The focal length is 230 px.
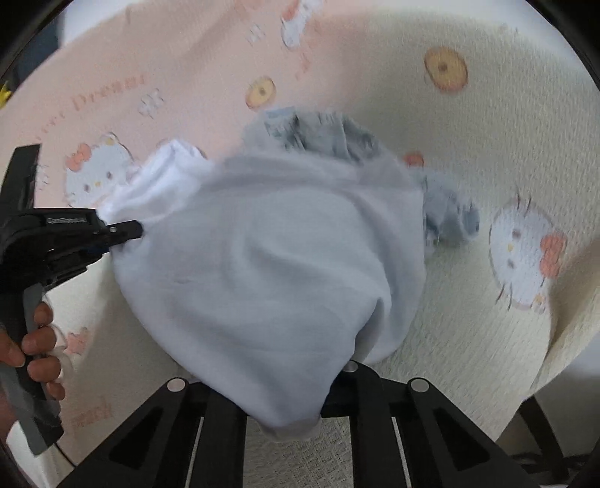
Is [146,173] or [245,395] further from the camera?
[146,173]

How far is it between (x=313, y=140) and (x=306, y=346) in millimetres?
224

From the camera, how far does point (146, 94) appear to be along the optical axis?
0.953 ft

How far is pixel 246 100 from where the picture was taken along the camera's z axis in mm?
367

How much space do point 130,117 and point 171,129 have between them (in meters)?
0.099

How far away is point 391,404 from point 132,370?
0.188 metres

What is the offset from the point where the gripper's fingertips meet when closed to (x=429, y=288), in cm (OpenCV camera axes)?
(10.0, -1.4, 2.8)

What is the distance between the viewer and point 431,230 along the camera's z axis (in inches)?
6.60

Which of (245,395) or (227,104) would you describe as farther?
(227,104)

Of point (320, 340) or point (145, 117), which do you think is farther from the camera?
point (145, 117)

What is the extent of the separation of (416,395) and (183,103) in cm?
52.6

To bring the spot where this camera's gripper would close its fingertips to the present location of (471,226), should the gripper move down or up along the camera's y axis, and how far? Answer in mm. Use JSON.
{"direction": "up", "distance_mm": 66}

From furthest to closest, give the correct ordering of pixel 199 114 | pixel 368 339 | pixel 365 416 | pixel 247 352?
pixel 199 114
pixel 368 339
pixel 247 352
pixel 365 416

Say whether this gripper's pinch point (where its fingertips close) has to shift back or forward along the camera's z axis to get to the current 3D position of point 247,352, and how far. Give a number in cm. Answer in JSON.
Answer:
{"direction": "back", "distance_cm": 5.0}

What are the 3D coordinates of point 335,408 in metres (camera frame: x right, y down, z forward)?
(0.013, 0.052, 0.068)

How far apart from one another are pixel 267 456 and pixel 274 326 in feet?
0.321

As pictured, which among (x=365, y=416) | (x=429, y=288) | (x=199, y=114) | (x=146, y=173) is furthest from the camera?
(x=199, y=114)

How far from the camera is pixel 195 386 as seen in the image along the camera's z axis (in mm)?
71

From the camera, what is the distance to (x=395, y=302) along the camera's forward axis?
12.3cm

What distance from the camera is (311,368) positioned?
0.077m

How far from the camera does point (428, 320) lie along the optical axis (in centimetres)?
14.4

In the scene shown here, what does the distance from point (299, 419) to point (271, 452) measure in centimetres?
7.4

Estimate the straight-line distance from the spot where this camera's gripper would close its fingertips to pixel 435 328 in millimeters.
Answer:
97

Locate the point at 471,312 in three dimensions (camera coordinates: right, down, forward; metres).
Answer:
(0.134, 0.041, 0.140)

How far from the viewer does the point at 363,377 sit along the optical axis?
74mm

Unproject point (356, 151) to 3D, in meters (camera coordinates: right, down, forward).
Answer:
(0.061, -0.117, 0.225)

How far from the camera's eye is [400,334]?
0.414 feet
